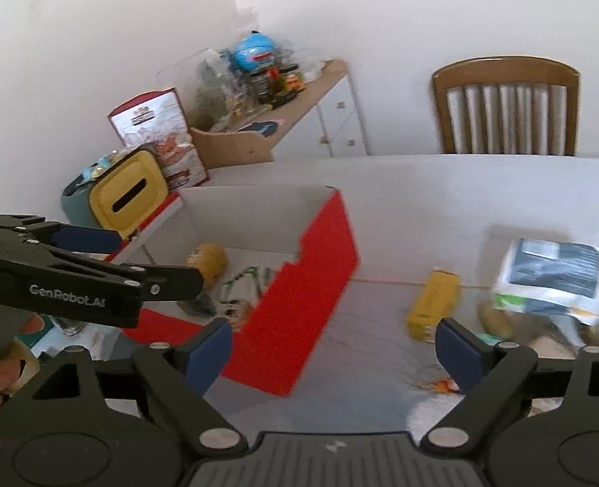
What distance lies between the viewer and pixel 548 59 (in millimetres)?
806

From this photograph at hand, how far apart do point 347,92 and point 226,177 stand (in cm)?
59.8

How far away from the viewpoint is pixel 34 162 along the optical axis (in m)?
0.650

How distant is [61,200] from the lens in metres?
0.661

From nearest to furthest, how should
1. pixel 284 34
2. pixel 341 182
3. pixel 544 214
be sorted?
pixel 544 214, pixel 341 182, pixel 284 34

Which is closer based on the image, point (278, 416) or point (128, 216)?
point (278, 416)

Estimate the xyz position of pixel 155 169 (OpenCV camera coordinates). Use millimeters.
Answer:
(-287, -143, 726)

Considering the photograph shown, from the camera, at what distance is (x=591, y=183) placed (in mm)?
432

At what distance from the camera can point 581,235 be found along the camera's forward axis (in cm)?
37.6

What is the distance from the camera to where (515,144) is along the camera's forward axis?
3.381ft

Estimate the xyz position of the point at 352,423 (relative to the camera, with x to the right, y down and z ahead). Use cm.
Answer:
(4.4, 15.7, 31.1)

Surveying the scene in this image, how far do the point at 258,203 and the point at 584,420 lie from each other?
46.0 cm

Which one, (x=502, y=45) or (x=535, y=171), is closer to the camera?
(x=535, y=171)

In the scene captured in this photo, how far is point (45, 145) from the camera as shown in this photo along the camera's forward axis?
668mm

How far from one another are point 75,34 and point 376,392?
2.979ft

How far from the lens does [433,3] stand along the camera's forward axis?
0.936 m

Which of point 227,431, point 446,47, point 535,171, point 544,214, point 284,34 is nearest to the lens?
point 227,431

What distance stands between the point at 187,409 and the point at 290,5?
1323 mm

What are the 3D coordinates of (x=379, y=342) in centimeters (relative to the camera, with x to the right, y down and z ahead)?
(7.8, 9.8, 37.2)

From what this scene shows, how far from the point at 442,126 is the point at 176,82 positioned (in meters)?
0.754

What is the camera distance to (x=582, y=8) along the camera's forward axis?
2.404 feet

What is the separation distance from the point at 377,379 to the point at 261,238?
262 millimetres

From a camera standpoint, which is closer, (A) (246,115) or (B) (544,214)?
(B) (544,214)
